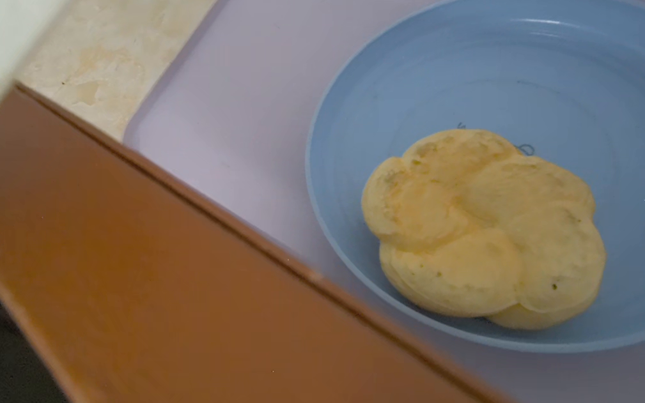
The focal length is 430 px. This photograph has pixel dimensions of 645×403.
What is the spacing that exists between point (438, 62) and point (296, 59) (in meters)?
0.102

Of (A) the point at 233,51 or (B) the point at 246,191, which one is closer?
(B) the point at 246,191

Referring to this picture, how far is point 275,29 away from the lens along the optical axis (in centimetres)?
35.2

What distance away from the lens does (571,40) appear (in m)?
0.285

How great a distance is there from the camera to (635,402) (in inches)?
8.82

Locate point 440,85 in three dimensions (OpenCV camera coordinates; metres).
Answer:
(0.068, -0.068, 0.293)

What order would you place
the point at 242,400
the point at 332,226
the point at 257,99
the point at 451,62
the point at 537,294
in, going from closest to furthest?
1. the point at 242,400
2. the point at 537,294
3. the point at 332,226
4. the point at 451,62
5. the point at 257,99

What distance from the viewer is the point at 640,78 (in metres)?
0.272

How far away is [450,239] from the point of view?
0.223m

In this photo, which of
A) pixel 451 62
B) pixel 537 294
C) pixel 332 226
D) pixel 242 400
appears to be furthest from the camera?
pixel 451 62

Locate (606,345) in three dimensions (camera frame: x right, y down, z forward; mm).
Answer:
(103, 50, 206)

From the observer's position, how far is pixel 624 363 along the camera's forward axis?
228mm

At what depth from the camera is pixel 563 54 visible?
0.285m

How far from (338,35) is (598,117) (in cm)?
16.2

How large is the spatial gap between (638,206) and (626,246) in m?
0.020

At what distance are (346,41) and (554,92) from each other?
13.1 cm

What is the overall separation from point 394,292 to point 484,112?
11.4cm

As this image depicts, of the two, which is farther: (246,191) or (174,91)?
(174,91)

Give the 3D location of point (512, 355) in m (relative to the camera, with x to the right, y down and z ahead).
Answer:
(0.082, 0.065, 0.236)

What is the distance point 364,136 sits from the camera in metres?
0.283

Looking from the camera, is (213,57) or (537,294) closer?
(537,294)

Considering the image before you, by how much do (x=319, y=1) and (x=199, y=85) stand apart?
4.64 inches

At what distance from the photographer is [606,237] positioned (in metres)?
0.247
